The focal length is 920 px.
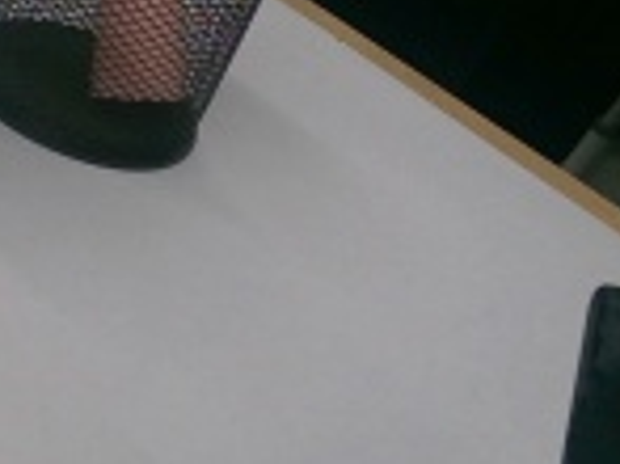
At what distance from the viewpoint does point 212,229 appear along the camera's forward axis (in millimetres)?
276

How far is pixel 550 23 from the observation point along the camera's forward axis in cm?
168.2

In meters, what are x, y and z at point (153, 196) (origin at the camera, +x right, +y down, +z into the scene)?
(-0.047, -0.011, 0.275)

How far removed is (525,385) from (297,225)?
3.29 inches

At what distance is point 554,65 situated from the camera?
1683mm

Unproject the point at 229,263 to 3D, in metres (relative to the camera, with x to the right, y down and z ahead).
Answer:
(-0.024, 0.009, 0.265)

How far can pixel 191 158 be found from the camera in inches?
12.06

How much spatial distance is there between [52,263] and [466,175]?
0.226 metres

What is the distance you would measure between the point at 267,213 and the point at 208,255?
0.135 ft

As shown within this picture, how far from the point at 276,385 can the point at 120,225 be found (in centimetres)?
6.4

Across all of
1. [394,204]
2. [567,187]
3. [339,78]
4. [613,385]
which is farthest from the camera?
[567,187]

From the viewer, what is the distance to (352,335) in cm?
26.6

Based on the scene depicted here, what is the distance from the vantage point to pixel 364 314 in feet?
0.915

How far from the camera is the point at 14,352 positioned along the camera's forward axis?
0.638 ft

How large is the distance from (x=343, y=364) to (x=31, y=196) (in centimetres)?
9.7

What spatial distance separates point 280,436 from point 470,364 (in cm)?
8.6

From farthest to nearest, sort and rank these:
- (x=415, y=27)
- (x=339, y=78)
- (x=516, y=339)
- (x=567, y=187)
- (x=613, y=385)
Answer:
1. (x=415, y=27)
2. (x=567, y=187)
3. (x=339, y=78)
4. (x=516, y=339)
5. (x=613, y=385)

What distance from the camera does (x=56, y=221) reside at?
241 millimetres

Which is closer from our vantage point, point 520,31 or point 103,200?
point 103,200

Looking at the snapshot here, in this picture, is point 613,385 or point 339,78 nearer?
point 613,385

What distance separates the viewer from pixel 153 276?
9.54 inches

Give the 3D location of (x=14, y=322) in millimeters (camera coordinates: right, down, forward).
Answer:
(-68, 21, 202)
